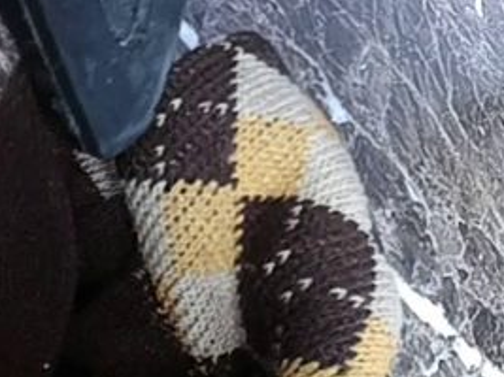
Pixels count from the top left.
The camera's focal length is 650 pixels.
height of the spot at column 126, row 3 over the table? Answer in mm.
40
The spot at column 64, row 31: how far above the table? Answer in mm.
47
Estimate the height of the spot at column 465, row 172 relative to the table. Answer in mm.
0
